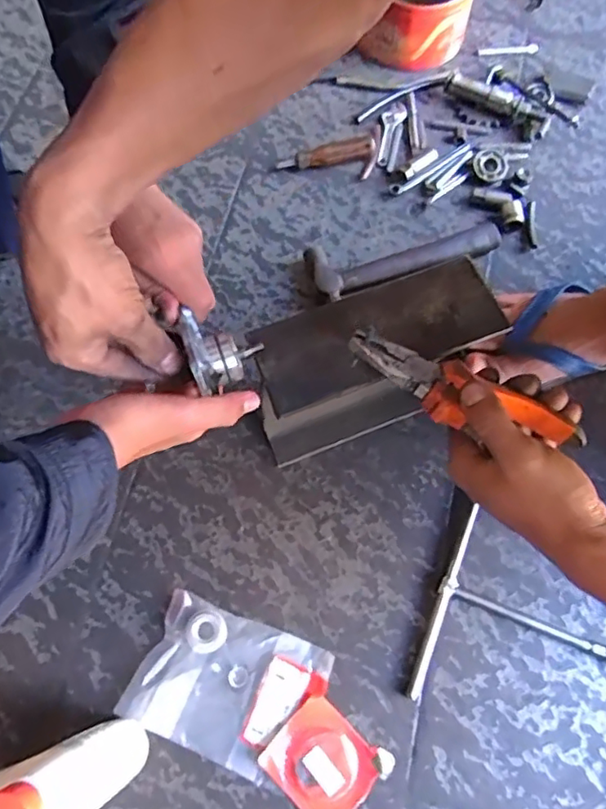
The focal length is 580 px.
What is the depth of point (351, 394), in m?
0.48
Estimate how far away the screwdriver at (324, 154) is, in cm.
68.1
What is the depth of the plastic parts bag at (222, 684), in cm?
49.3
